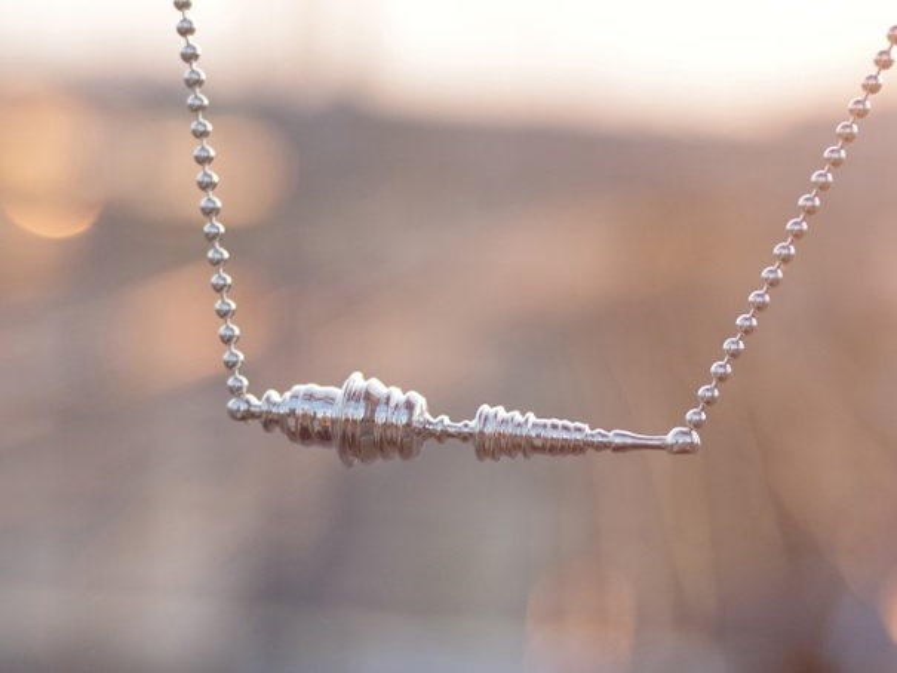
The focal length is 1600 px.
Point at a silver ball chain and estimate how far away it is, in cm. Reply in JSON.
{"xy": [792, 233], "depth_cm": 13.3}
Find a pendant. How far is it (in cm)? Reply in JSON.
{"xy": [411, 426], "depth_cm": 12.7}
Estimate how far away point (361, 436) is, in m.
0.127
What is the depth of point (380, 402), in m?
0.128
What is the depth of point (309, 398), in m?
0.128
